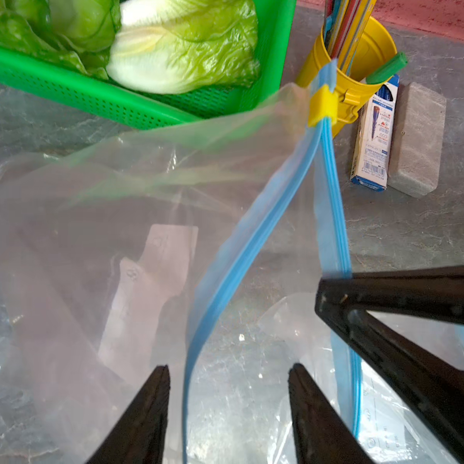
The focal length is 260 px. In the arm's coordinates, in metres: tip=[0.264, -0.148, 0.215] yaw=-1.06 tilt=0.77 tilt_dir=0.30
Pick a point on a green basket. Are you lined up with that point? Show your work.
Green basket: pixel (88, 94)
Spot straight below the gripper: (192, 331)
Gap right in the picture ≈ -0.105 m
Gap up in the picture ≈ 0.193 m
Picture right, in the arm's axes = (cos(yaw), sin(yaw)) = (cos(-1.06), sin(-1.06)) = (0.489, -0.872)
Picture up, in the arm's axes = (-sin(yaw), cos(yaw)) = (0.872, 0.489)
Move = gap right × picture right + gap up × picture up = -0.105 × (0.489, -0.872) + 0.193 × (0.872, 0.489) = (0.117, 0.186) m
Target = tip + move = (0.264, -0.148) + (0.117, 0.186) = (0.381, 0.038) m
Distance to move = √(0.117² + 0.186²) = 0.220 m
Lined up (within 0.02 m)? 0.220 ≥ 0.02, so no
